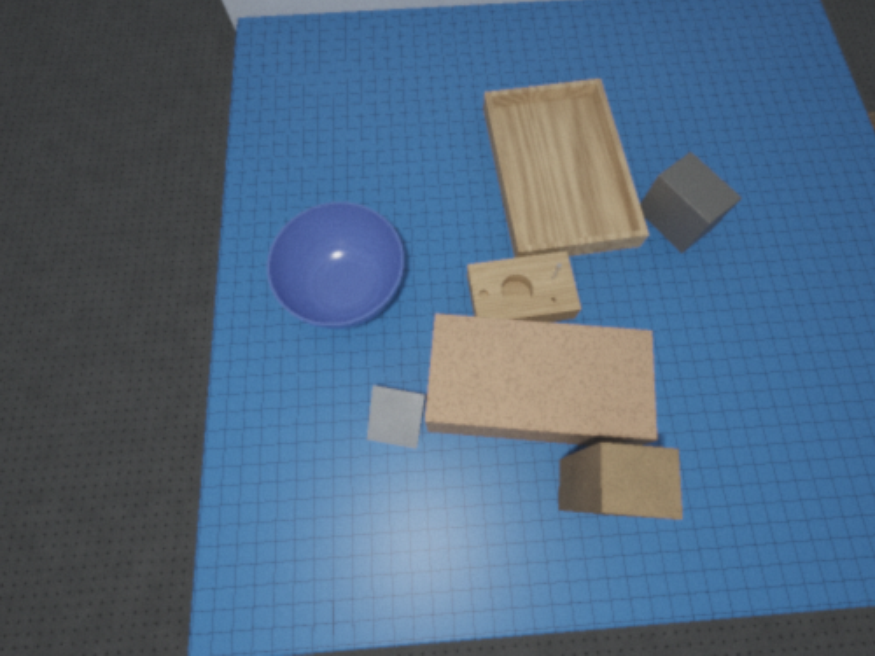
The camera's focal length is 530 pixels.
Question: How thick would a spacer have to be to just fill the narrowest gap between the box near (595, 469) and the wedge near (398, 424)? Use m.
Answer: 0.16

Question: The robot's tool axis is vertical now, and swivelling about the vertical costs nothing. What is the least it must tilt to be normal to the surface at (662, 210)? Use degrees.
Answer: 90

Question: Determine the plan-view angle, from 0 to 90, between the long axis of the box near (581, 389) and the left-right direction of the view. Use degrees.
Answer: 5

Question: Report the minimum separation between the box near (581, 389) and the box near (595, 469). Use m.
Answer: 0.02

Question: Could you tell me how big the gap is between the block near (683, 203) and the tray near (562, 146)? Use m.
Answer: 0.01

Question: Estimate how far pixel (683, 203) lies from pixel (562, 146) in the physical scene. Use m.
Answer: 0.19

